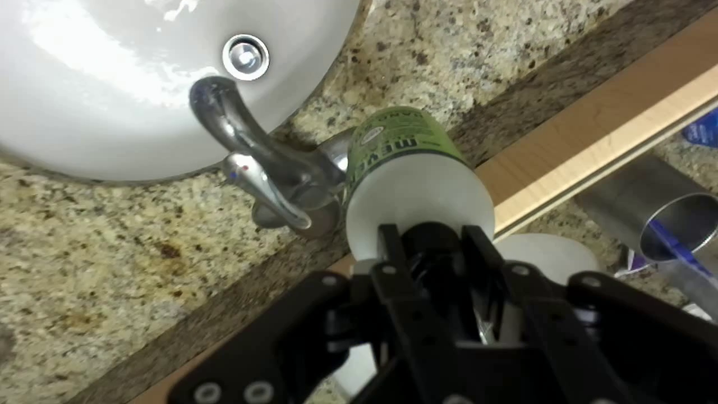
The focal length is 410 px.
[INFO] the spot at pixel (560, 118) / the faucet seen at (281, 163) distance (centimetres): 22.5
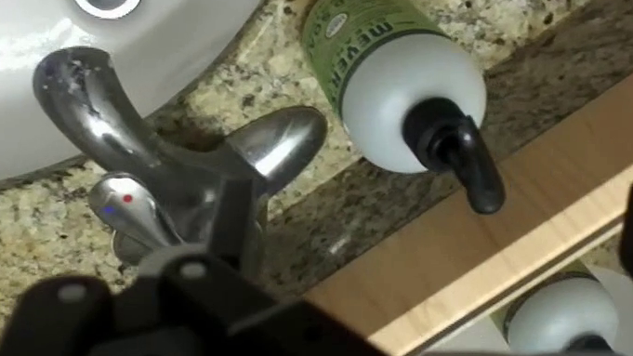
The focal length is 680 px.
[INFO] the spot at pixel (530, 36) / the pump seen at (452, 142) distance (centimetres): 19.8
